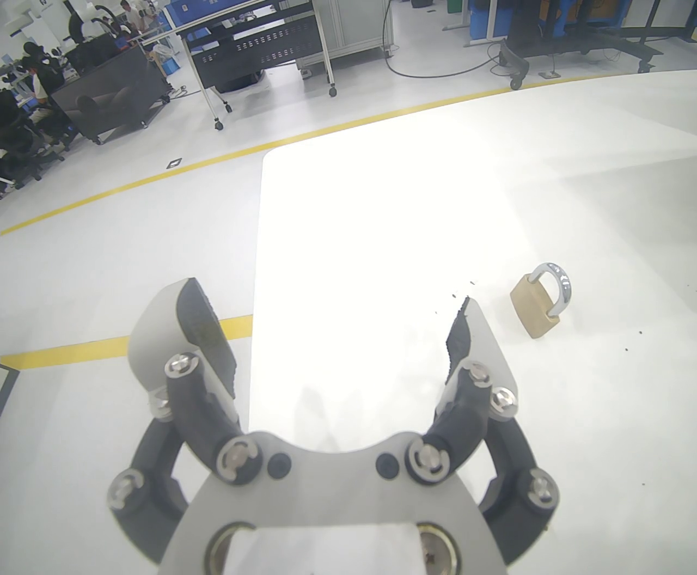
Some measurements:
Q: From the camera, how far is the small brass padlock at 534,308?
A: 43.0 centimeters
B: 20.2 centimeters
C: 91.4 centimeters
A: B
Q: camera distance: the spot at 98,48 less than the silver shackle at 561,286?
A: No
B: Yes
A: A
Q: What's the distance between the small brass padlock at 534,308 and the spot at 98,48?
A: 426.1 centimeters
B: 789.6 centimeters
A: A
